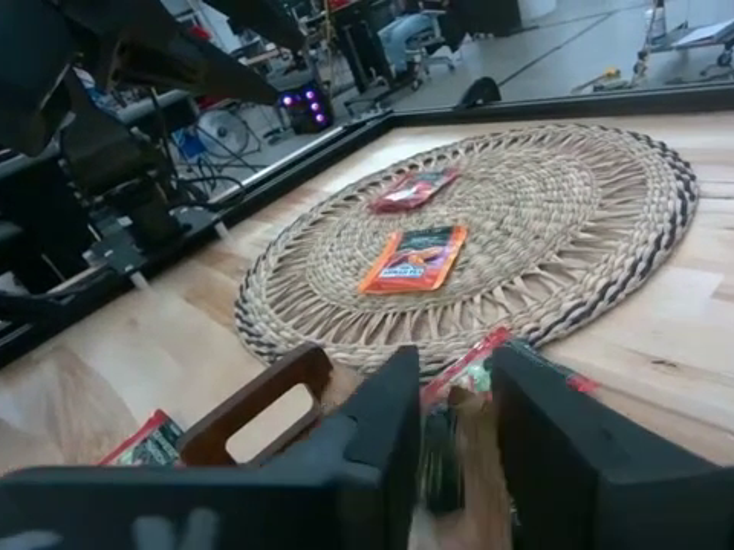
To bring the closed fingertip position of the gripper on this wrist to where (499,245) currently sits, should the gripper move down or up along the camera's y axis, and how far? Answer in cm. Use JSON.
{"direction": "up", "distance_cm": 4.1}

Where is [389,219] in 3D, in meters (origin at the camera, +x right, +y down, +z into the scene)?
(0.021, -0.051, 0.458)

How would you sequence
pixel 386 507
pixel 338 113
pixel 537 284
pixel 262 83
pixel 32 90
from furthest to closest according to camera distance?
pixel 338 113 > pixel 537 284 > pixel 262 83 > pixel 32 90 > pixel 386 507

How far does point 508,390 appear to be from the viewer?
3.47 inches

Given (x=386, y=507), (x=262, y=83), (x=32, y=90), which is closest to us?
(x=386, y=507)

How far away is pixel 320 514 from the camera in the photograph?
0.120 feet

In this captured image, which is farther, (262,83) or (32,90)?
(262,83)

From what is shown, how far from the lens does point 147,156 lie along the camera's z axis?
0.553 meters

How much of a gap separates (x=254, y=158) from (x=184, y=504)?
458.9cm

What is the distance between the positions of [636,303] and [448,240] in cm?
15.3

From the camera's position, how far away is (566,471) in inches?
2.55

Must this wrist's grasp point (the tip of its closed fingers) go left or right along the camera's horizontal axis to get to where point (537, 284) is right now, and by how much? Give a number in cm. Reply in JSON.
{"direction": "right", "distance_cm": 8.5}

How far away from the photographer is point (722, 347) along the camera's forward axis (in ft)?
0.693

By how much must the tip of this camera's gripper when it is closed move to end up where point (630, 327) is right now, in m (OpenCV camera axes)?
(0.115, 0.007, 0.133)

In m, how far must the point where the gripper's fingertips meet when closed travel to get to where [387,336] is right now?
0.200

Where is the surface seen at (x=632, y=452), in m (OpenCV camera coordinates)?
(0.033, 0.022, 0.059)

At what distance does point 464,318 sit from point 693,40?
3557 mm

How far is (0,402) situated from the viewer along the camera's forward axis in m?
0.434

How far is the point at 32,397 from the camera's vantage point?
0.420m

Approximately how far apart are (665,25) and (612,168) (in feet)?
11.912

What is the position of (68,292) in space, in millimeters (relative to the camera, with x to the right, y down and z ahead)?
(-315, 19, 547)

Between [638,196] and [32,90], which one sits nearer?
[32,90]

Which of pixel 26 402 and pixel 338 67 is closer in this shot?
pixel 26 402

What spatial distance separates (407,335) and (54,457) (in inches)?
9.66

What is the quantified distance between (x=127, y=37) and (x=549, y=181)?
316mm

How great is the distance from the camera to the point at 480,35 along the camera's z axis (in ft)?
17.226

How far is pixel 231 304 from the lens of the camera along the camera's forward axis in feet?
1.417
